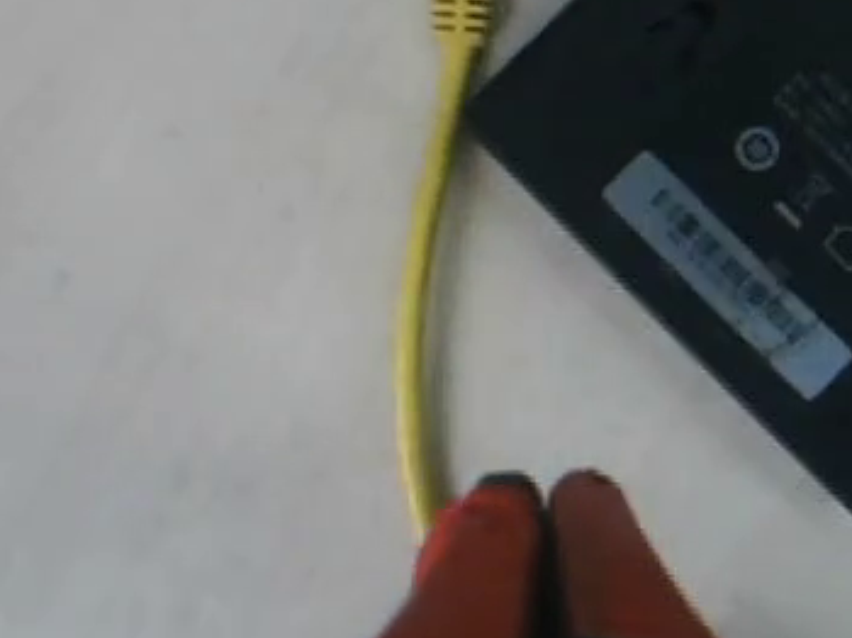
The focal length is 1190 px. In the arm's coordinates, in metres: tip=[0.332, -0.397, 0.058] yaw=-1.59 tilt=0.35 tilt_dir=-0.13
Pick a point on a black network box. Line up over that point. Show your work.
Black network box: pixel (724, 118)
Spot straight below the gripper: (531, 442)
Error right in the picture ≈ 0.026 m
Error up in the picture ≈ 0.049 m
Picture right, in the arm's axes = (cos(yaw), sin(yaw)) = (cos(-1.59), sin(-1.59)) = (-0.019, -1.000)
Picture up, in the arm's axes = (-sin(yaw), cos(yaw)) = (1.000, -0.019)
Move = error right · picture right + error up · picture up = 0.026 · (-0.019, -1.000) + 0.049 · (1.000, -0.019) = (0.049, -0.027) m
Goal = tip + move = (0.332, -0.397) + (0.049, -0.027) = (0.381, -0.424) m
Length of the move = √(0.049² + (-0.027)²) = 0.056 m
Lined up before the move (within 0.02 m)? 0.056 ≥ 0.02, so no
